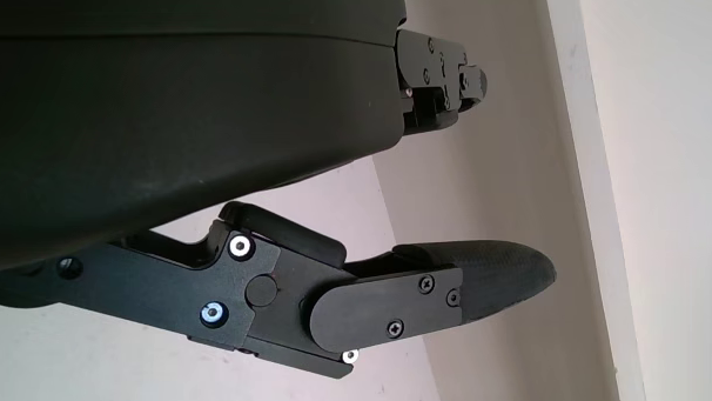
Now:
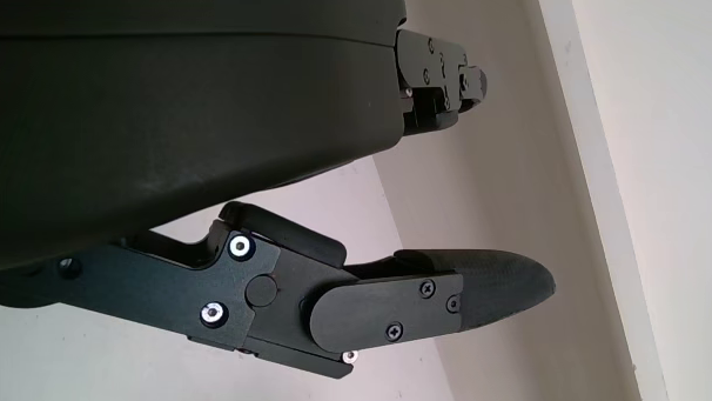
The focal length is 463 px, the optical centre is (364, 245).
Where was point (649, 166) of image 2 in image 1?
[646, 176]
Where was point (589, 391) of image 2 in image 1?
[571, 390]
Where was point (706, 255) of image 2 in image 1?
[696, 267]
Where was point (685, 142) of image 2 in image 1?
[685, 154]
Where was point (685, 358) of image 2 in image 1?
[667, 365]
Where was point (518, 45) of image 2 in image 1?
[523, 45]
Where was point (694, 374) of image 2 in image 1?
[674, 381]
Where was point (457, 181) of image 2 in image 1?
[453, 179]
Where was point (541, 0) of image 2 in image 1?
[548, 2]
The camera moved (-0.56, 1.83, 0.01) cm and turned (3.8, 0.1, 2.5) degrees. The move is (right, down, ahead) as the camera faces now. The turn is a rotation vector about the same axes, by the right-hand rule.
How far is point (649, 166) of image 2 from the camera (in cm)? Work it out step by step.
In image 1: (646, 176)
Lens distortion: small
With the camera's turn undone = (646, 176) rotated by (-3.8, -0.1, -2.5) degrees = (640, 195)
Disparity in y = 195 − 166 = 29 px
Pixels from centre = 195 − 245 = -50 px
Depth = (focal length × move down − pixels from centre × move ahead) / disparity = (463 × 1.83 − (-50) × 0.01) / 29 = (847.29 − (-0.5)) / 29 = 847.79 / 29 = 29.2 cm
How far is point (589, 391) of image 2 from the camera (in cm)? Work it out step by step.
In image 1: (571, 390)
Lens distortion: small
With the camera's turn undone = (571, 390) rotated by (-3.8, -0.1, -2.5) degrees = (582, 415)
Disparity in y = 415 − 391 = 24 px
Pixels from centre = 415 − 245 = 170 px
Depth = (focal length × move down − pixels from centre × move ahead) / disparity = (463 × 1.83 − 170 × 0.01) / 24 = (847.29 − 1.7) / 24 = 845.59 / 24 = 35.2 cm
